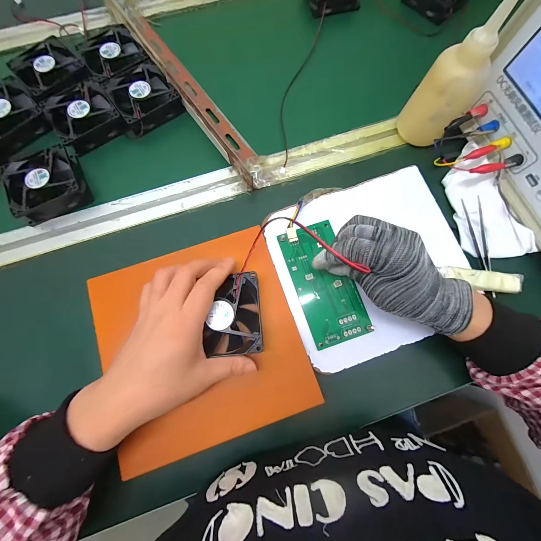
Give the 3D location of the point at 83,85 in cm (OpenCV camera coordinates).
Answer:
(-25.2, -24.9, 34.9)

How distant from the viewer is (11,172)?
0.32 meters

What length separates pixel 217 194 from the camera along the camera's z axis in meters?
0.34

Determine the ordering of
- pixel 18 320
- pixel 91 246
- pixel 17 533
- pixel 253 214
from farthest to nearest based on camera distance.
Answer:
pixel 91 246 > pixel 18 320 > pixel 253 214 > pixel 17 533

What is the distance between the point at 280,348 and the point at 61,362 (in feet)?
1.50

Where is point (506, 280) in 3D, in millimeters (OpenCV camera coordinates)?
(260, 11, 286)

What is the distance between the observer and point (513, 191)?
313 mm

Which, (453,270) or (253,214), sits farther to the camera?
(253,214)

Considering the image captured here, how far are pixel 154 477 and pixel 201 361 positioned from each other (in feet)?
0.50

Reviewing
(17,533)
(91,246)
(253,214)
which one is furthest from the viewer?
(91,246)

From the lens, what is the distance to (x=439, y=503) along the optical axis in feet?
0.56

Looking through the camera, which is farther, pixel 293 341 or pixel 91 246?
pixel 91 246

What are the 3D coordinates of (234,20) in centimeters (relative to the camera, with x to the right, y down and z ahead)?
(-6.0, -42.0, 43.6)

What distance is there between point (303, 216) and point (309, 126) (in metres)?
0.32

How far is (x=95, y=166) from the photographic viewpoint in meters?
0.35

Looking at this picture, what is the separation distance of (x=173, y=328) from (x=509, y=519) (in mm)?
276

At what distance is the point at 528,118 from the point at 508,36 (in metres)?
0.09

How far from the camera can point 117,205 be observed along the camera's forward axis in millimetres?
331

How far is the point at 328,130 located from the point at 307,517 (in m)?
0.58

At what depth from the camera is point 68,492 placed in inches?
7.64

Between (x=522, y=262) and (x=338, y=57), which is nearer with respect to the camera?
(x=522, y=262)

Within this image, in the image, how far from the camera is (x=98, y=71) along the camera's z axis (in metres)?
0.36

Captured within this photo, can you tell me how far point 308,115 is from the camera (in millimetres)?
523
